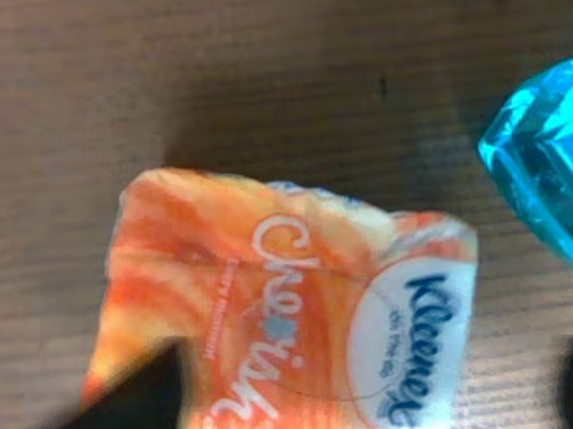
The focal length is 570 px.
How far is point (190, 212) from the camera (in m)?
0.11
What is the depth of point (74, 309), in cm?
13.5
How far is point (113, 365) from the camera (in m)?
0.11
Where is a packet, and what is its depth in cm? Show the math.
Location: (312, 286)
Edges: (107, 293), (461, 356)
Apparent span = √((461 - 107)² + (356 - 293)²) = 360 px
Actual span ≈ 6.8 cm
Distance from the camera = focal length · actual span / apparent span = 570 · 6.8 / 360 = 10.8 cm
